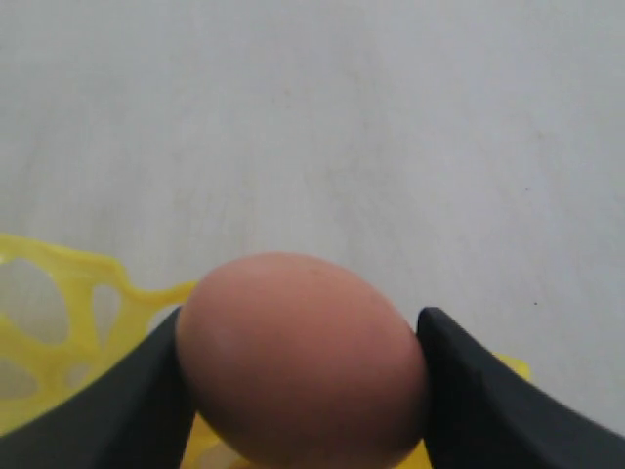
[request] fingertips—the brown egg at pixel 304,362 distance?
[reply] Measured from the fingertips, the brown egg at pixel 304,362 is 27 millimetres away.
